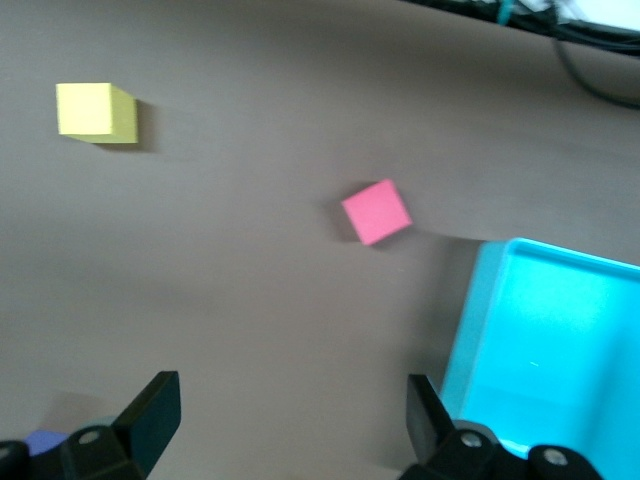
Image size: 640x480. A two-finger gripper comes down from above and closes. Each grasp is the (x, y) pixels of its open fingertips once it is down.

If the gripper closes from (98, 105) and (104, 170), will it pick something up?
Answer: No

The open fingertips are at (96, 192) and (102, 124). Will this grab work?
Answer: No

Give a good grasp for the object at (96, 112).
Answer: [[102, 149], [110, 81]]

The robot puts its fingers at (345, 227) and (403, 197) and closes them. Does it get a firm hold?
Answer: Yes

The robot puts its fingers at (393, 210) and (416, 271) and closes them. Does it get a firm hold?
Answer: No

